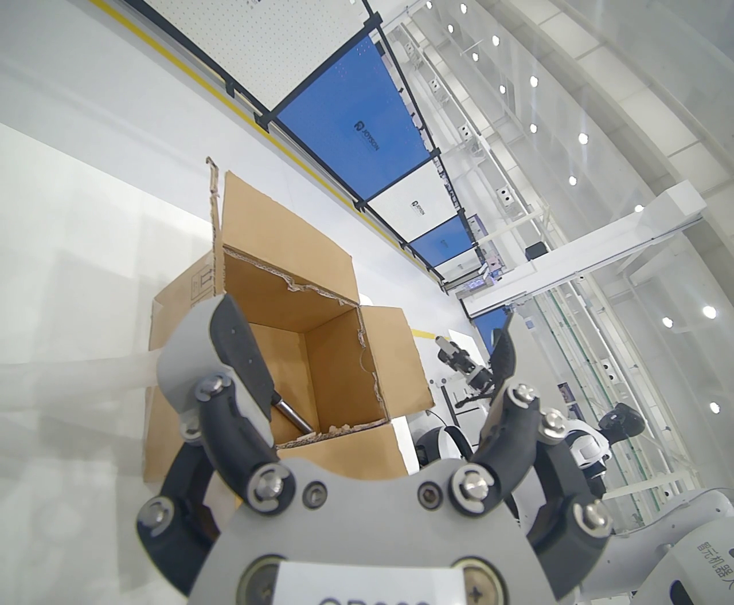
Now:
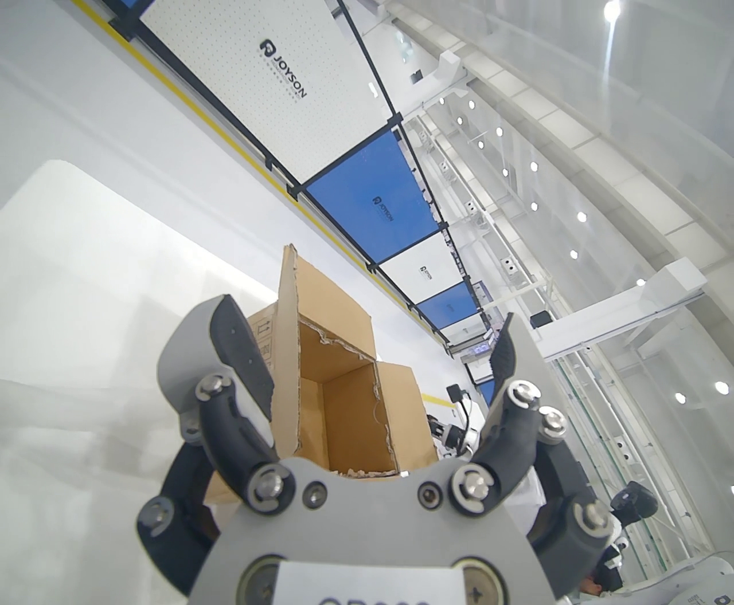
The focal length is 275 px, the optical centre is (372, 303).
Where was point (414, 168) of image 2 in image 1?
[401, 88]
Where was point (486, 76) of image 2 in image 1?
out of view
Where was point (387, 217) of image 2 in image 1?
[373, 146]
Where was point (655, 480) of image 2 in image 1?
[638, 398]
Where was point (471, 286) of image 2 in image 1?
[465, 220]
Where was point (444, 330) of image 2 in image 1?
[438, 267]
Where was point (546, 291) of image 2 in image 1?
[542, 222]
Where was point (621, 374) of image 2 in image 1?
[612, 301]
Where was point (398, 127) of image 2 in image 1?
[380, 37]
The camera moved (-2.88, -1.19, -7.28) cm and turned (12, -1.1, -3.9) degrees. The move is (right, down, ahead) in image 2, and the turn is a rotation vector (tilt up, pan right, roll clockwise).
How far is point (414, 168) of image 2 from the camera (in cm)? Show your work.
In image 1: (401, 88)
Lens distortion: too large to triangulate
Estimated depth ≈ 258.8 cm
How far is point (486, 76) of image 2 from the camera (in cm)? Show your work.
In image 1: out of view, so can't triangulate
Estimated depth ≈ 577.0 cm
